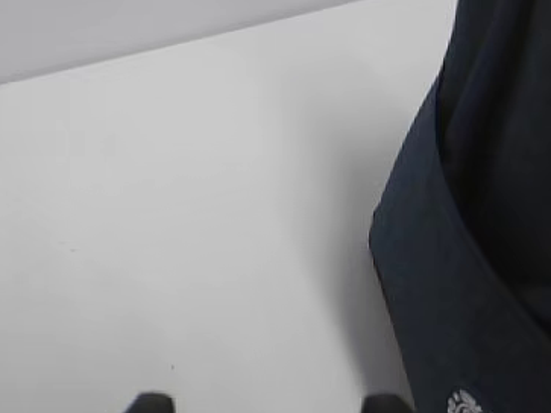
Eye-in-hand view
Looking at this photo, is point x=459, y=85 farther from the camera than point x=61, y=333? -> Nope
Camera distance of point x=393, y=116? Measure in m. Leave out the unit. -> 0.486
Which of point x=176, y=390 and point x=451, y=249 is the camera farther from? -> point x=176, y=390
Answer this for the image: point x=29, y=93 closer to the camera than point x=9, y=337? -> Nope
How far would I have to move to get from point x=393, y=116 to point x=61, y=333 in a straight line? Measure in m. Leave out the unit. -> 0.251
